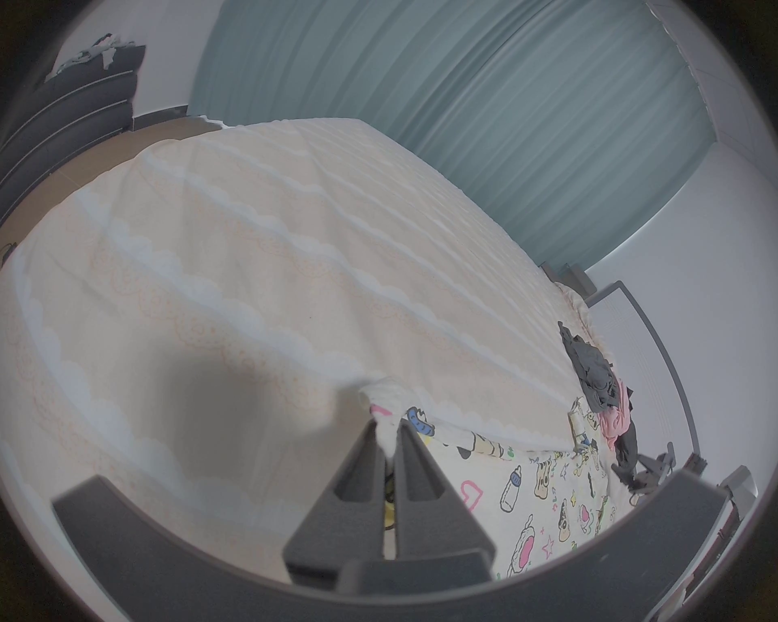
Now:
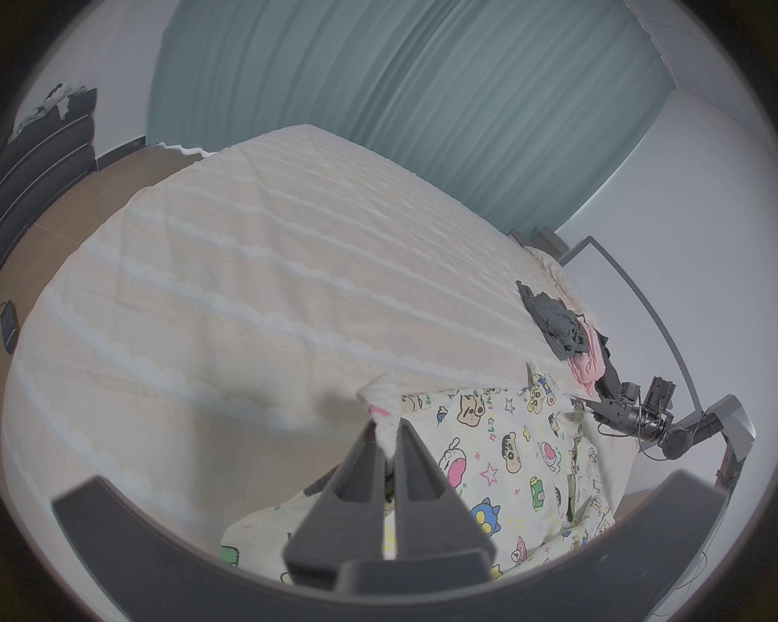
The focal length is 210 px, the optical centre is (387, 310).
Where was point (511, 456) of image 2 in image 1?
[562, 524]
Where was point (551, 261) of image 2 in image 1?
[580, 301]
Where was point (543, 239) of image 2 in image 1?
[573, 277]
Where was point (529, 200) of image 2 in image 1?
[566, 235]
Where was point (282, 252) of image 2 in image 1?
[347, 254]
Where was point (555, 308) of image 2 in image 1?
[597, 357]
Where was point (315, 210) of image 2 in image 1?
[381, 208]
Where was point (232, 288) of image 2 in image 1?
[273, 300]
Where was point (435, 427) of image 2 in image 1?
[515, 507]
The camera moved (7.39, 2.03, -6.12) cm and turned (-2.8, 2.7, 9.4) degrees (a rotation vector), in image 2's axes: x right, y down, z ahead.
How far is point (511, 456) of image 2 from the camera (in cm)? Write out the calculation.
In image 1: (562, 524)
Lens distortion: too large to triangulate
Depth by eye ≈ 20.2 cm
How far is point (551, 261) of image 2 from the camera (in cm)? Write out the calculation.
In image 1: (580, 301)
Lens distortion: too large to triangulate
Depth by eye ≈ 117.6 cm
